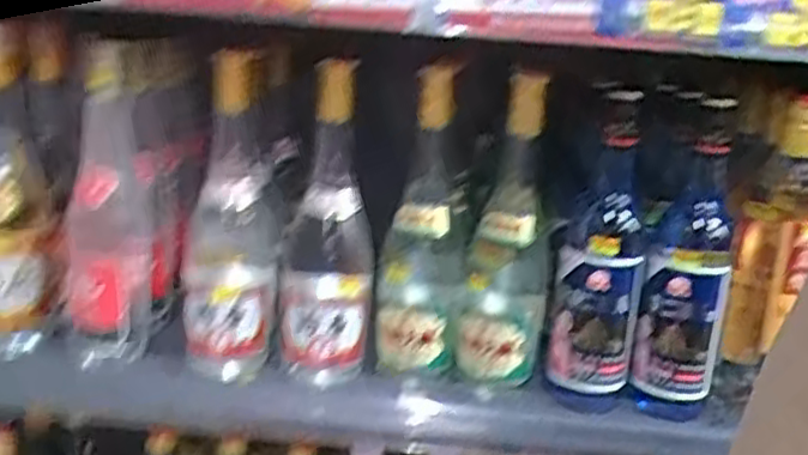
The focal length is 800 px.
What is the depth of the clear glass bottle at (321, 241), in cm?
65.2
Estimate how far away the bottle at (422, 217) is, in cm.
66.7
